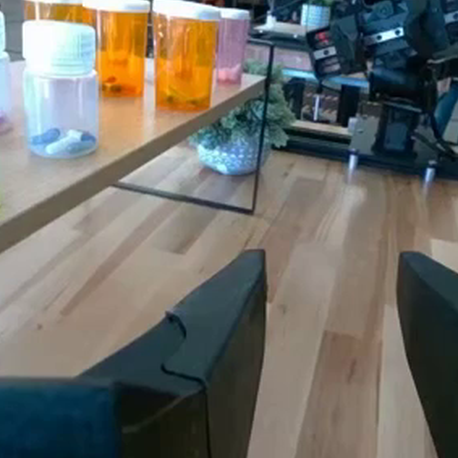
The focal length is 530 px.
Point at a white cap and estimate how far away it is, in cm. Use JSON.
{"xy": [57, 41], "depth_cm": 23.4}
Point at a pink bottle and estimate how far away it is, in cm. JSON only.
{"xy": [233, 29], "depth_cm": 46.6}
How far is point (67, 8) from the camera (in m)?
0.37
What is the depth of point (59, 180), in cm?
23.4
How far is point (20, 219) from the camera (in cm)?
20.3
